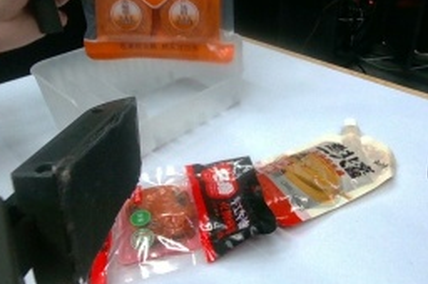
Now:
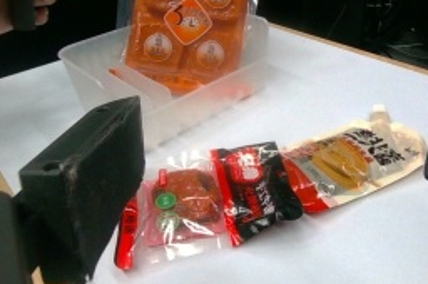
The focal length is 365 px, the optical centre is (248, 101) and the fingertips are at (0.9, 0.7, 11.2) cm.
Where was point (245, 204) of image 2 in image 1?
[220, 219]
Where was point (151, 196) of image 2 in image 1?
[125, 213]
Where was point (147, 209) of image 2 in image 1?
[122, 227]
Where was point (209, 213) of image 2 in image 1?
[184, 229]
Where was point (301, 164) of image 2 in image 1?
[275, 178]
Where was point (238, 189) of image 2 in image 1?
[213, 204]
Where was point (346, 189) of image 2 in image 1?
[319, 202]
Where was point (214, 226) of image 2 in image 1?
[189, 242]
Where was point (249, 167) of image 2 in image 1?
[224, 182]
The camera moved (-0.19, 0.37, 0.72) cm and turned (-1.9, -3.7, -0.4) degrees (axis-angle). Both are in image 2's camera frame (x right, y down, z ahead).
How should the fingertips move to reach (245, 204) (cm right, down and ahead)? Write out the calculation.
Match in image 1: (220, 219)
Lens distortion: small
Without the rotation = (220, 219) rotated by (1.9, 3.7, 0.4) degrees = (243, 205)
Shift in x = 243 − 245 = -2 px, too small to triangulate
Depth ≈ 31.4 cm
Right of the camera = (x − centre x) × depth ÷ focal length = (245 − 248) × 31.4 ÷ 365 = -0.3 cm
Down from the camera = (y − centre y) × depth ÷ focal length = (204 − 101) × 31.4 ÷ 365 = 8.9 cm
From the fingertips = (right, down, depth) − fingertips = (-0.3, 8.9, 31.4) − (0.9, 0.7, 11.2) = (-1.2, 8.2, 20.2) cm
Between the fingers? no
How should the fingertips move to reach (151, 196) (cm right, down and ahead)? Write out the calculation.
Match in image 1: (125, 213)
Lens distortion: small
Without the rotation = (125, 213) rotated by (1.9, 3.7, 0.4) degrees = (151, 197)
Shift in y = 197 − 196 = 1 px, too small to triangulate
Depth ≈ 31.6 cm
Right of the camera = (x − centre x) × depth ÷ focal length = (151 − 248) × 31.6 ÷ 365 = -8.4 cm
Down from the camera = (y − centre y) × depth ÷ focal length = (196 − 101) × 31.6 ÷ 365 = 8.2 cm
From the fingertips = (right, down, depth) − fingertips = (-8.4, 8.2, 31.6) − (0.9, 0.7, 11.2) = (-9.3, 7.5, 20.4) cm
Between the fingers? no
